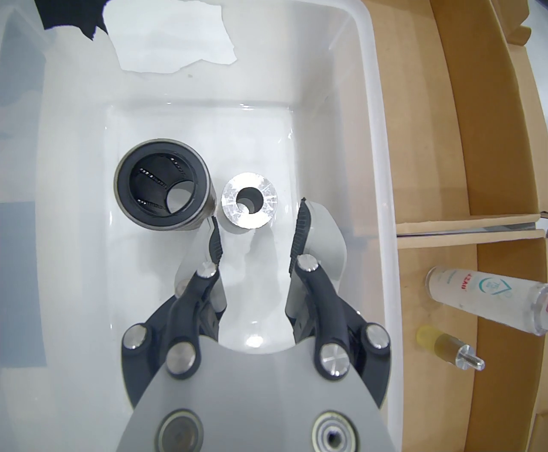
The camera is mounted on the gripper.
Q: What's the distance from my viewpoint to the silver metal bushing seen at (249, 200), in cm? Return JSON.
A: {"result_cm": 15.2}
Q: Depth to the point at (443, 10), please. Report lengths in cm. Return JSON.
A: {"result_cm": 22.8}
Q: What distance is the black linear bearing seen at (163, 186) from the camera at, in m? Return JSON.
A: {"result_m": 0.152}
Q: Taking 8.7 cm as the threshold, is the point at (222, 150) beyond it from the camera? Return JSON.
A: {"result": true}
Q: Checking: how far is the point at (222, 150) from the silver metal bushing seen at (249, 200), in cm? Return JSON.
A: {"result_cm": 6.7}
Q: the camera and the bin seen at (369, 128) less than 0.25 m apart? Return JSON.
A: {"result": true}
